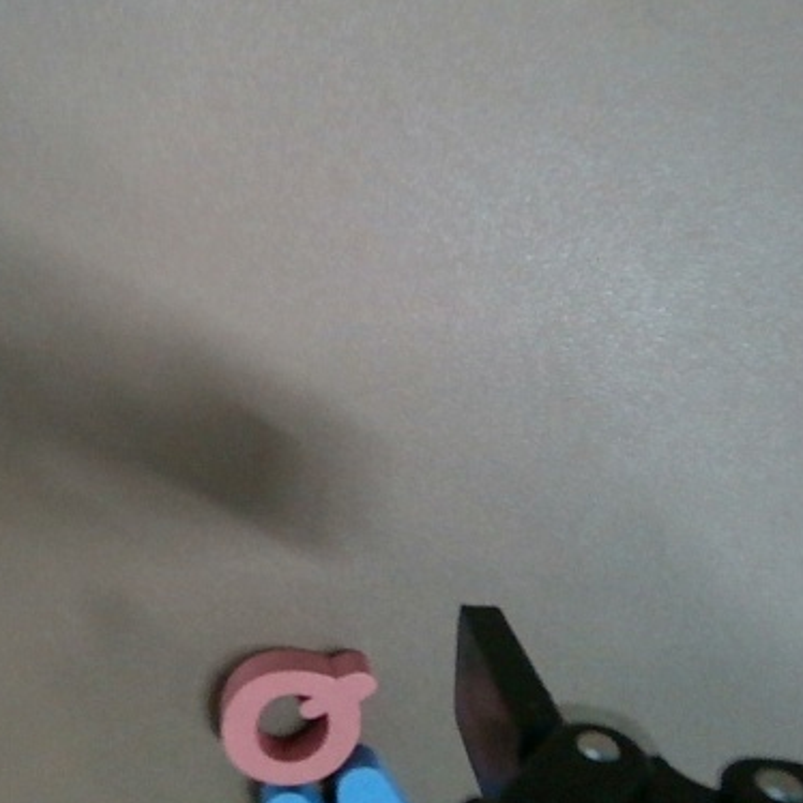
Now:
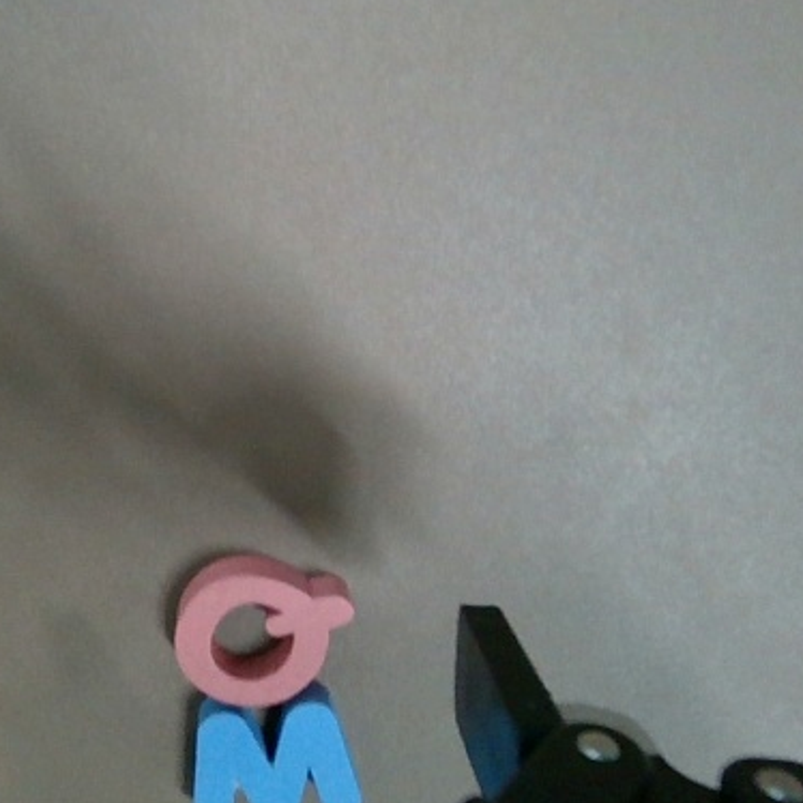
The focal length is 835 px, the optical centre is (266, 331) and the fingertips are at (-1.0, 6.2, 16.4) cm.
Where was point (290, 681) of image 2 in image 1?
[335, 754]
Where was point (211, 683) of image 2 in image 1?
[264, 770]
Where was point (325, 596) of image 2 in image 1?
[347, 674]
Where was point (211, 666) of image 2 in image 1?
[261, 756]
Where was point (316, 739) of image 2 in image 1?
[373, 799]
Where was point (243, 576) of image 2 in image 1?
[272, 673]
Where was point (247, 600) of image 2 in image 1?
[279, 693]
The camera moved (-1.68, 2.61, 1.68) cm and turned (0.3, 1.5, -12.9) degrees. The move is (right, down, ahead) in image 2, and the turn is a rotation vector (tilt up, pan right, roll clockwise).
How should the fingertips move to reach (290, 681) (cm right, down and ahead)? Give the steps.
Match in image 1: (335, 754)
Lens distortion: small
Corrected for the turn = (335, 754) rotated by (-0.3, -1.5, 12.9) degrees = (217, 762)
Disparity in y = 762 - 681 = 81 px
Pixels from centre = 762 - 331 = 431 px
Depth = (focal length · move down - pixels from centre · move ahead) / disparity = (835 · 2.61 - 431 · 1.68) / 81 = (2179.35 - 724.08) / 81 = 1455.27 / 81 = 18.0 cm
Right of the camera = (x - centre x) · depth / focal length = (290 - 266) · 18.0 / 835 = 0.5 cm
Down from the camera = (y - centre y) · depth / focal length = (681 - 331) · 18.0 / 835 = 7.5 cm
From the fingertips = (right, down, depth) - fingertips = (0.5, 7.5, 18.0) - (-1.0, 6.2, 16.4) = (1.5, 1.3, 1.6) cm
If I closed now, would that point be between the fingertips? maybe
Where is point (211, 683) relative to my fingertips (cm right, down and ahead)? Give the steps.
Match in image 1: (264, 770)
Lens distortion: small
Corrected for the turn = (264, 770) rotated by (-0.3, -1.5, 12.9) degrees = (143, 762)
Disparity in y = 762 - 683 = 79 px
Pixels from centre = 762 - 331 = 431 px
Depth = (focal length · move down - pixels from centre · move ahead) / disparity = (835 · 2.61 - 431 · 1.68) / 79 = (2179.35 - 724.08) / 79 = 1455.27 / 79 = 18.4 cm
Right of the camera = (x - centre x) · depth / focal length = (211 - 266) · 18.4 / 835 = -1.2 cm
Down from the camera = (y - centre y) · depth / focal length = (683 - 331) · 18.4 / 835 = 7.8 cm
From the fingertips = (right, down, depth) - fingertips = (-1.2, 7.8, 18.4) - (-1.0, 6.2, 16.4) = (-0.2, 1.6, 2.0) cm
If I closed now, would that point be between the fingertips? no
